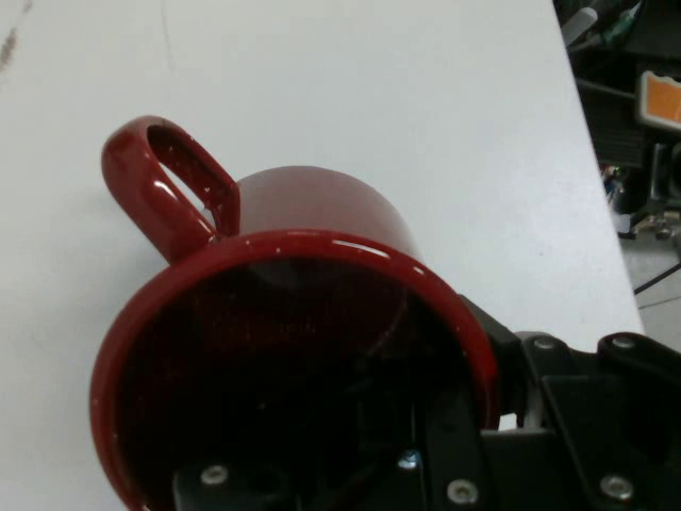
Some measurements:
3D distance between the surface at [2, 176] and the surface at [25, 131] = 2.3 cm
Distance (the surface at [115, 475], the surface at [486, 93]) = 23.7 cm
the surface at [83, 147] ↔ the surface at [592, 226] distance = 24.1 cm
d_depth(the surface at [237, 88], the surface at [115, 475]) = 14.9 cm
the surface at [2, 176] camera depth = 29.4 cm
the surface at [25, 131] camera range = 29.6 cm
